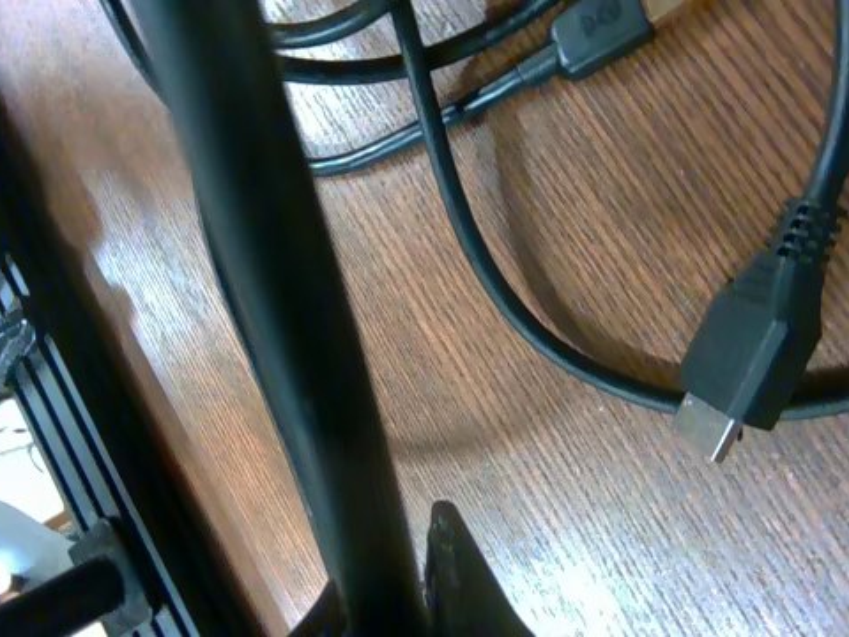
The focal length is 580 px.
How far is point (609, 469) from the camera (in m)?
0.14
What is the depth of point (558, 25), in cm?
12.4
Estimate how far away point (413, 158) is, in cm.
15.7
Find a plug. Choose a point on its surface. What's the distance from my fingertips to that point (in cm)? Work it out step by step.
Where the fingertips would meet: pixel (420, 528), depth ≈ 9.5 cm
Plug: pixel (757, 335), depth ≈ 10.8 cm
Forward = object depth − fingertip depth = 10.8 − 9.5 = 1.3 cm
Right of the fingertips ≈ 6.4 cm
Down from the fingertips ≈ -3.2 cm
Total distance = √(forward² + right² + down²) = √(1.3² + 6.4² + (-3.2)²) = 7.3 cm
